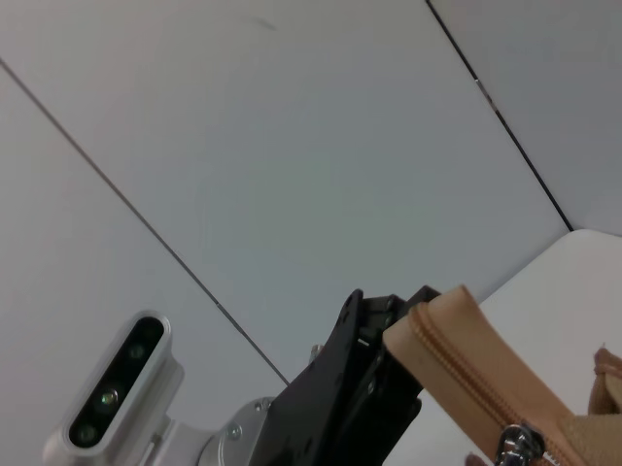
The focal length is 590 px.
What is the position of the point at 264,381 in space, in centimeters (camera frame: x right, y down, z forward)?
(-6.4, 17.7, 70.9)

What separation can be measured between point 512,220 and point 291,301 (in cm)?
29.7

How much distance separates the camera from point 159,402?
1.081 ft

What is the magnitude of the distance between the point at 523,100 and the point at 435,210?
158 mm

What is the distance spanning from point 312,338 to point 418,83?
32.8 cm

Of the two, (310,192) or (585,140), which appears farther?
(310,192)

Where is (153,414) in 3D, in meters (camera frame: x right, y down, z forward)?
(-0.091, 0.099, 0.327)

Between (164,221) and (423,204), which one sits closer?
(164,221)

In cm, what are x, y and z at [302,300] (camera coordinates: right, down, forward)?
(-1.8, 7.9, 70.1)

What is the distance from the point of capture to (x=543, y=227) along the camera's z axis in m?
0.753

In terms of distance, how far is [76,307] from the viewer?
0.644 metres

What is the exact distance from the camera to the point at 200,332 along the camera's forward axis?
2.228ft

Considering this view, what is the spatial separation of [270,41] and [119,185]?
0.740 ft

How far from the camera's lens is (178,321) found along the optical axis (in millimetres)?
671

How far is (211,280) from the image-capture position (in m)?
0.672

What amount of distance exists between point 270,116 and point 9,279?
32.6 centimetres

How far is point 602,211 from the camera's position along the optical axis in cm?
67.0

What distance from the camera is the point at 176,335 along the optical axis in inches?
26.54

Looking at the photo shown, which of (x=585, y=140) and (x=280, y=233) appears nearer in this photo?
(x=585, y=140)

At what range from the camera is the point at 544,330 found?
62.6cm

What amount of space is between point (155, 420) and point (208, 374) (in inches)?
14.46
